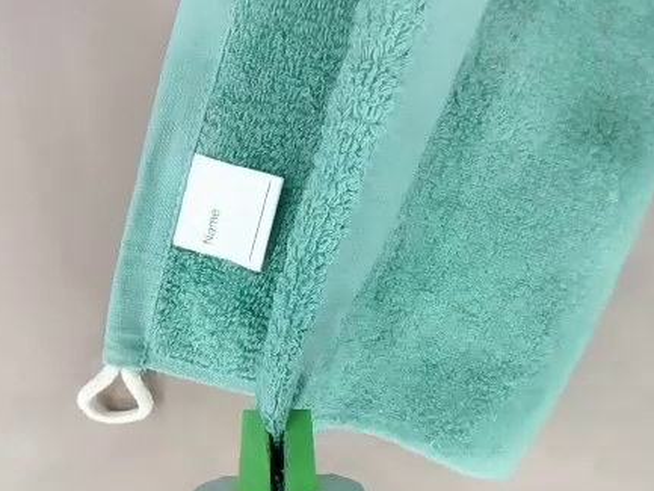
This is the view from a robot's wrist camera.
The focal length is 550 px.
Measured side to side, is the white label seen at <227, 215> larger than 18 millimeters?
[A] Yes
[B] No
[A]
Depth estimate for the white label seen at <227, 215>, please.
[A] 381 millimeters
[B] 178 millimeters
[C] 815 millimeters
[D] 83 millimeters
[B]
